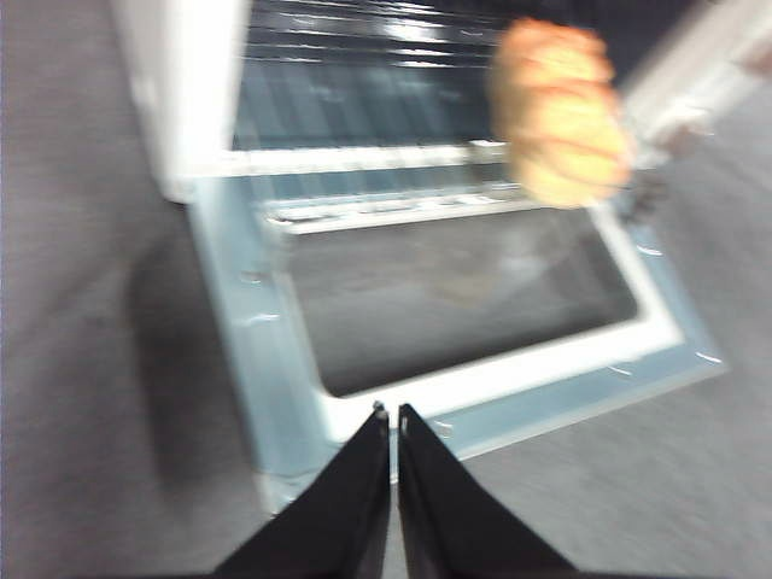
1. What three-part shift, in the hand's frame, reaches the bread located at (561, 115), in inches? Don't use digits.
Three inches to the right, two inches up and seven inches forward
